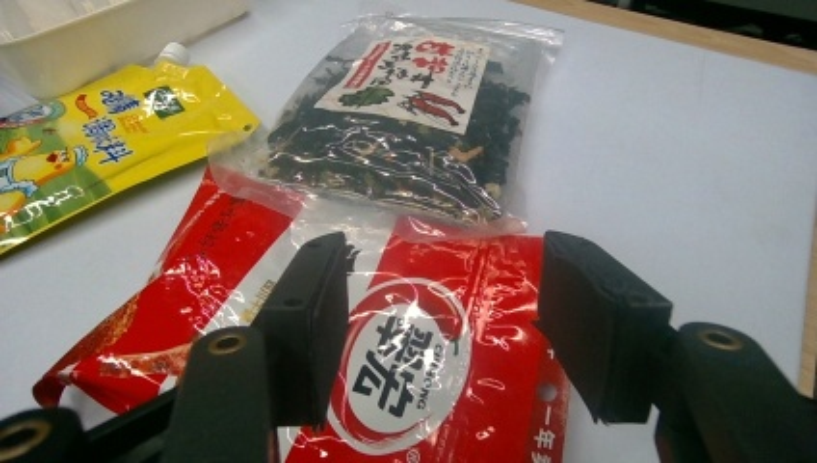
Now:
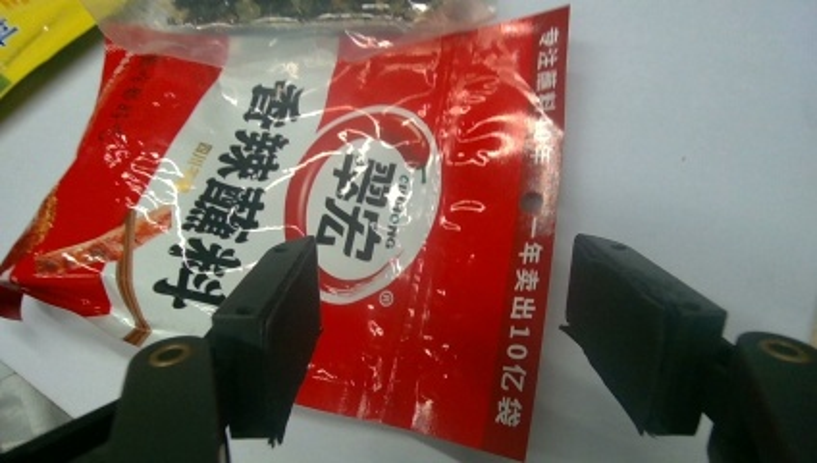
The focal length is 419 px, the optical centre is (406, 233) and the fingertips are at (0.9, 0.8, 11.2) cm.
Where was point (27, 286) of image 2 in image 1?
[83, 383]
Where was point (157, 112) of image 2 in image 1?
[237, 247]
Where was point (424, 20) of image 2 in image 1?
[469, 220]
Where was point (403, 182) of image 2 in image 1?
[438, 350]
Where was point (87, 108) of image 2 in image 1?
[168, 225]
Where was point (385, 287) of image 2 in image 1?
[412, 445]
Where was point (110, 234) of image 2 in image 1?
[177, 349]
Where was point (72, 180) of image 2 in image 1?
[153, 292]
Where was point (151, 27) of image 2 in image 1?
[246, 175]
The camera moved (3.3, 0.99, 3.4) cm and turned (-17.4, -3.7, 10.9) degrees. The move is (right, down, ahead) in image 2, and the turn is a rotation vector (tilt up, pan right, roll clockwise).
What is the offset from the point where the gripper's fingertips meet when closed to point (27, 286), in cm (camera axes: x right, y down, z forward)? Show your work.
In image 1: (83, 383)
Lens distortion: small
Corrected for the turn = (83, 383) rotated by (17.4, 3.7, -10.9) degrees = (164, 295)
Parallax in x = 164 - 27 = 137 px
Pixels from centre = 164 - 406 = -242 px
Depth = (focal length × move right - pixels from centre × move ahead) / parallax = (419 × 3.3 - (-242) × 3.4) / 137 = (1382.7 - (-822.8)) / 137 = 2205.5 / 137 = 16.1 cm
Right of the camera ≈ -14.7 cm
Down from the camera ≈ 2.1 cm
Offset = (right, down, depth) - fingertips = (-14.7, 2.1, 16.1) - (0.9, 0.8, 11.2) = (-15.6, 1.3, 4.9) cm
Between the fingers? no
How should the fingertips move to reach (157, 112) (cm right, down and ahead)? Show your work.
In image 1: (237, 247)
Lens distortion: small
Corrected for the turn = (237, 247) rotated by (17.4, 3.7, -10.9) degrees = (257, 149)
Parallax in x = 257 - 157 = 100 px
Pixels from centre = 257 - 406 = -149 px
Depth = (focal length × move right - pixels from centre × move ahead) / parallax = (419 × 3.3 - (-149) × 3.4) / 100 = (1382.7 - (-506.6)) / 100 = 1889.3 / 100 = 18.9 cm
Right of the camera ≈ -11.4 cm
Down from the camera ≈ -5.5 cm
Offset = (right, down, depth) - fingertips = (-11.4, -5.5, 18.9) - (0.9, 0.8, 11.2) = (-12.3, -6.3, 7.7) cm
Between the fingers? no
